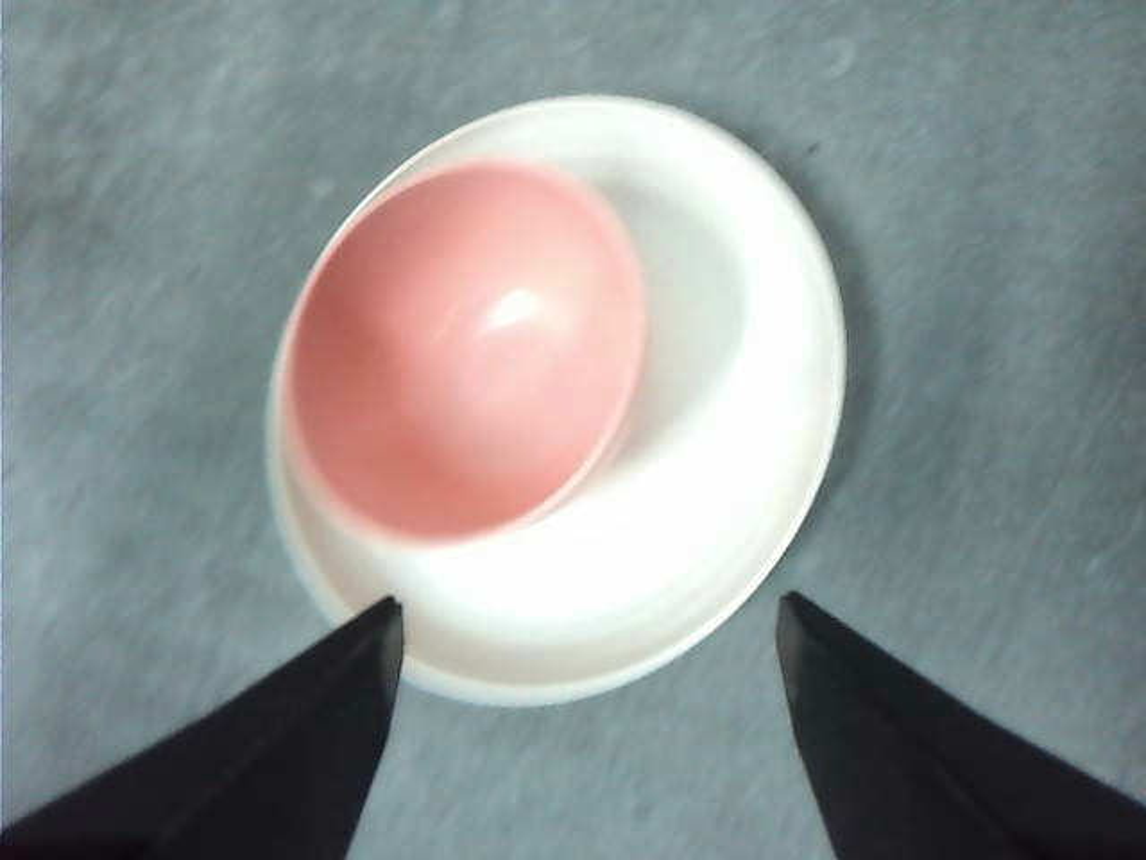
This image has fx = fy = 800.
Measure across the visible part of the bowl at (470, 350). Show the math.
Physical span ~ 12.4 cm
Edges: (328, 486), (607, 206)
Span in pixels = sqrt((607 - 328)**2 + (486 - 206)**2) = 395 px
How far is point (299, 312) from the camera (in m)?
0.27
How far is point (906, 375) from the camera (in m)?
0.26
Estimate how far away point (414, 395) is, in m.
0.29
